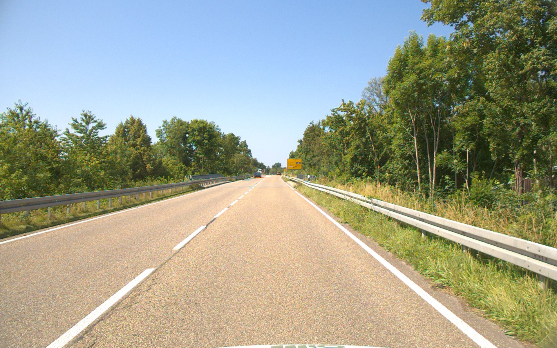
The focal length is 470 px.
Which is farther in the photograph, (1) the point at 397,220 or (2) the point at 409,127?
(2) the point at 409,127

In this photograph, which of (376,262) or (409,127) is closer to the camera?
(376,262)

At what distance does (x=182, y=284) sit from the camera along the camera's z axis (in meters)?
6.35

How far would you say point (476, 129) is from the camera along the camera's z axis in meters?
24.4

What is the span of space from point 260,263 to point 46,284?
10.4 feet

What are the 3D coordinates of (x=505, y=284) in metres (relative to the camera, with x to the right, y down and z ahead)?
(2.53, 1.22, 5.32)

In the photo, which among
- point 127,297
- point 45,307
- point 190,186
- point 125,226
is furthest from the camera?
point 190,186

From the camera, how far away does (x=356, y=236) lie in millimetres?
11018

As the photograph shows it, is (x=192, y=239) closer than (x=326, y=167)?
Yes

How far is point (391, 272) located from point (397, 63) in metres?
18.3

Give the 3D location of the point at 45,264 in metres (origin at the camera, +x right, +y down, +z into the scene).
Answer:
(-3.85, 1.44, 7.58)

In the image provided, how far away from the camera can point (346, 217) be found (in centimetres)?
1438

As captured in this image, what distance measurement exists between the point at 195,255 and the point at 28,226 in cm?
614

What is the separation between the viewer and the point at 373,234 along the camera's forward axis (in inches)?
427

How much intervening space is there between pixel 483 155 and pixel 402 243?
60.3 ft

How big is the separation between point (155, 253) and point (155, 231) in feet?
10.5

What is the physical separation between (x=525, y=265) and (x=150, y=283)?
15.7 ft

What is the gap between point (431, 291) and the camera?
239 inches

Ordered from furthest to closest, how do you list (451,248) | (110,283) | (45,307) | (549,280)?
(451,248) → (110,283) → (45,307) → (549,280)

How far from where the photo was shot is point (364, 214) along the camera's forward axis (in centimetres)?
1247

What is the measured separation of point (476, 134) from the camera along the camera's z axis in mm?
20482

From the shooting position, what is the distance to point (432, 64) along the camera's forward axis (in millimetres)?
22026

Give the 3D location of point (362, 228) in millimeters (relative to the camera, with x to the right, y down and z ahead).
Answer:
(2020, 1394, 11921)
